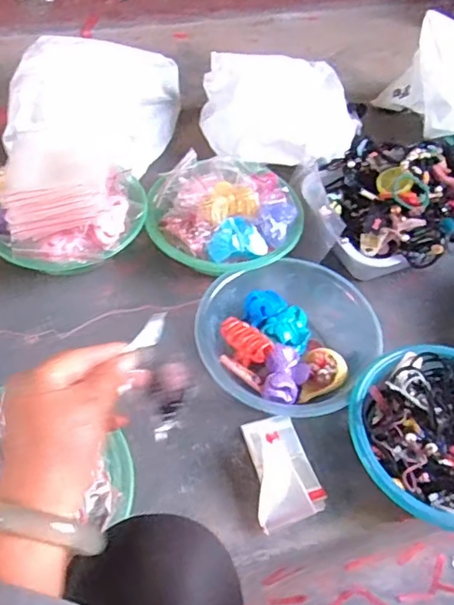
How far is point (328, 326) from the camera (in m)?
0.714
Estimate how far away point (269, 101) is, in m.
0.947
